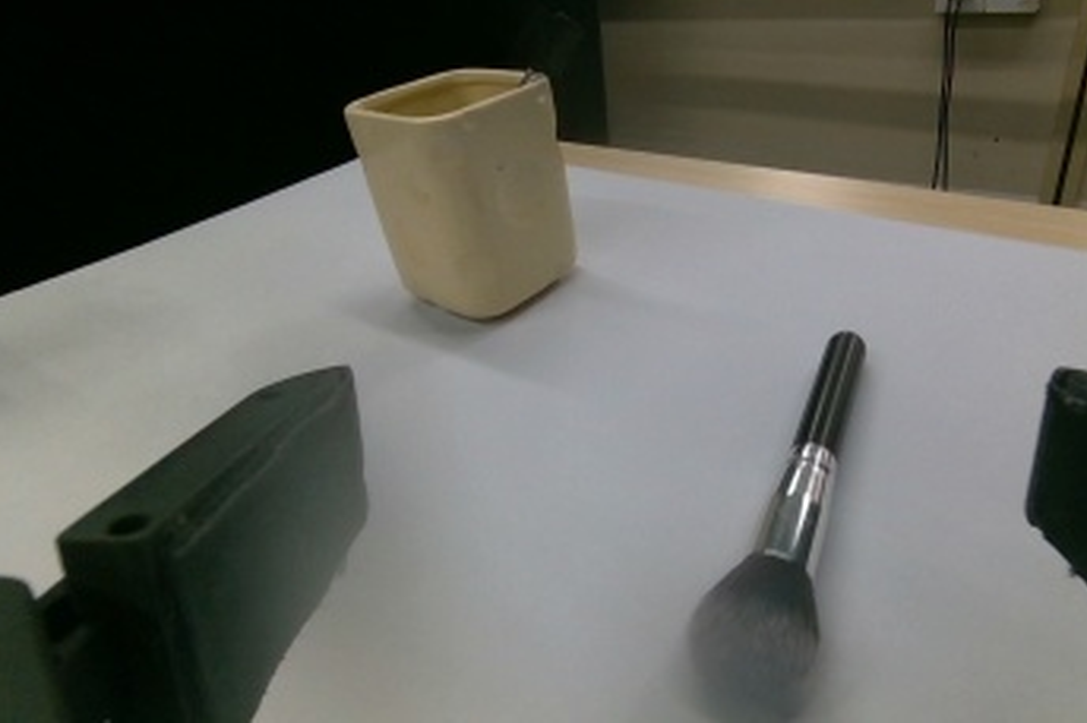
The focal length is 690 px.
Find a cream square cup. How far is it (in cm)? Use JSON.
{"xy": [466, 191], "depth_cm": 31.5}
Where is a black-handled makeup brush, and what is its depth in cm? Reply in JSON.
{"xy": [794, 503], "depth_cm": 21.3}
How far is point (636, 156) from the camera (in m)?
0.62
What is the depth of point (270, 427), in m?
0.07
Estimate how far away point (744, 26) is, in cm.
145.9
